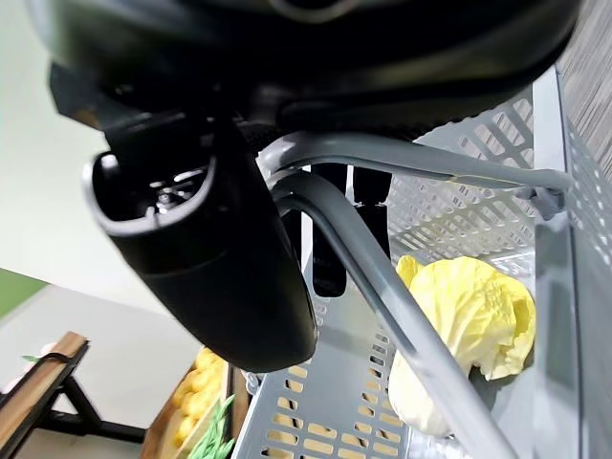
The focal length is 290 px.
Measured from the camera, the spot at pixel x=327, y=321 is 30.6 cm away.
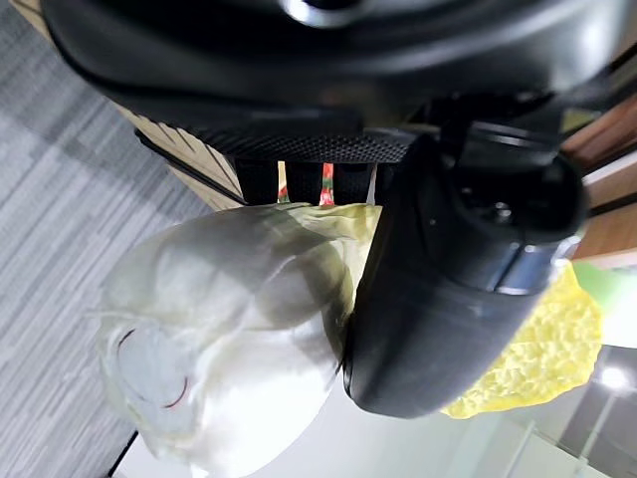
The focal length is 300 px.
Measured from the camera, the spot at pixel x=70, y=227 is 101.5 cm away.
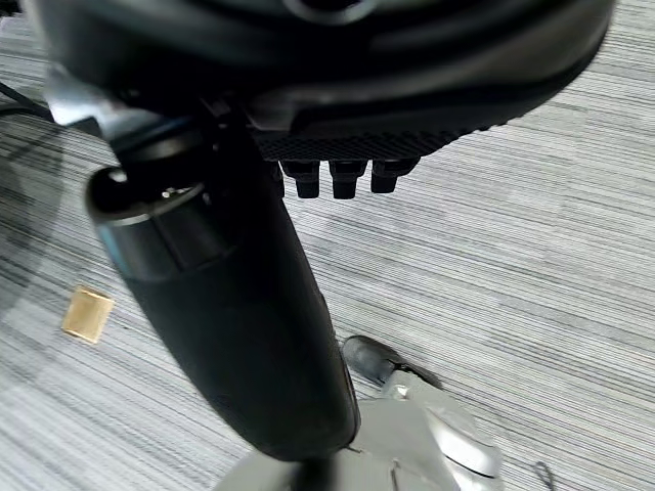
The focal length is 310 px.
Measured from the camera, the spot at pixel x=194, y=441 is 63.0 cm away.
